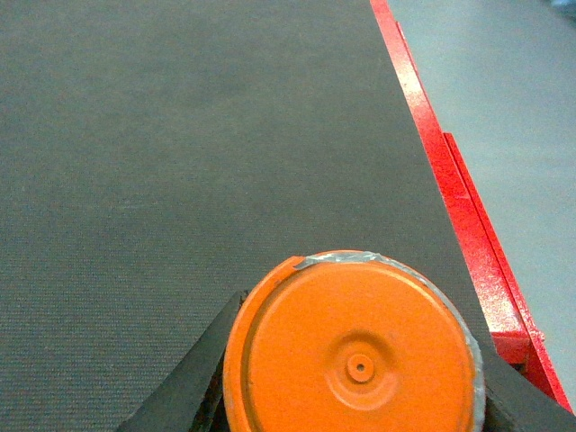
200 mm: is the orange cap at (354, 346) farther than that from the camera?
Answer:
no
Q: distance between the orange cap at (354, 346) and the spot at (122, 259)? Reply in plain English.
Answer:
The real-world distance between the orange cap at (354, 346) and the spot at (122, 259) is approximately 234 mm.
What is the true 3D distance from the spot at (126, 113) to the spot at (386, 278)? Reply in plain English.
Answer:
The distance of the spot at (126, 113) from the spot at (386, 278) is about 368 mm.
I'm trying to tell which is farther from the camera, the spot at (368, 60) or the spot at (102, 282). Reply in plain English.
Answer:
Of the pair the spot at (368, 60) and the spot at (102, 282), the one farther out is the spot at (368, 60).
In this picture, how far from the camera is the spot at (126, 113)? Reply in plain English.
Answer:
Measured from the camera, the spot at (126, 113) is 361 mm away.
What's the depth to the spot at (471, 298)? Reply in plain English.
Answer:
From where the picture was taken, the spot at (471, 298) is about 258 mm away.
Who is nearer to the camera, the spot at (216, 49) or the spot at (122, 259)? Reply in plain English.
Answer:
Of the spot at (122, 259) and the spot at (216, 49), the one nearer the lens is the spot at (122, 259).
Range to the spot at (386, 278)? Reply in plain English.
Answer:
From where the picture was taken, the spot at (386, 278) is about 67 mm away.
